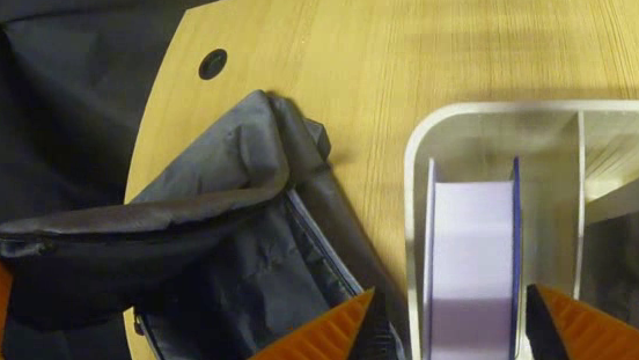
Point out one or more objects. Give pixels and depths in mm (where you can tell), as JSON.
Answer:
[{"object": "bookshelf", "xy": [499, 118], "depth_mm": 163}, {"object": "book", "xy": [467, 321]}]

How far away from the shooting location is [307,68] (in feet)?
1.522

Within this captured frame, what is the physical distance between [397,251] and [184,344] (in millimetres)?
270

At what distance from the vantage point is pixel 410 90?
38.9 centimetres

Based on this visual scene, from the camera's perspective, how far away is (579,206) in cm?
14.8

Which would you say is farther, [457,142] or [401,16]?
[401,16]

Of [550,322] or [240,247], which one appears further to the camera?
[240,247]

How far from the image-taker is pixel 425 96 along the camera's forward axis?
37.8 cm

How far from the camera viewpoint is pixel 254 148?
0.414 m

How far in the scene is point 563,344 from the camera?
85mm

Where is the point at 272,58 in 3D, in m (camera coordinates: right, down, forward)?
(-0.074, -0.187, 0.497)

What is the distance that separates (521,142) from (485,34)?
0.250 meters

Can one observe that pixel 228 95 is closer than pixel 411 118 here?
No

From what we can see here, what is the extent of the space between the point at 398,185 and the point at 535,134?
198 millimetres

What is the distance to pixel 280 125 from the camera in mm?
422

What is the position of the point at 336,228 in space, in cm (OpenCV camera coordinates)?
(1.5, 5.4, 36.6)

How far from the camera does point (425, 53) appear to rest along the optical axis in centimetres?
39.4

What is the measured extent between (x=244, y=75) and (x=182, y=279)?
316 mm
